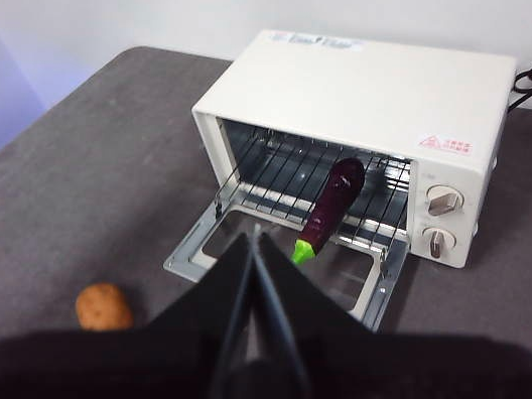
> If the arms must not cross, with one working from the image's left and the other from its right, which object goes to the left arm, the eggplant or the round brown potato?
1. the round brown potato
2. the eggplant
1
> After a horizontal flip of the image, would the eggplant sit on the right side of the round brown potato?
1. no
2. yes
1
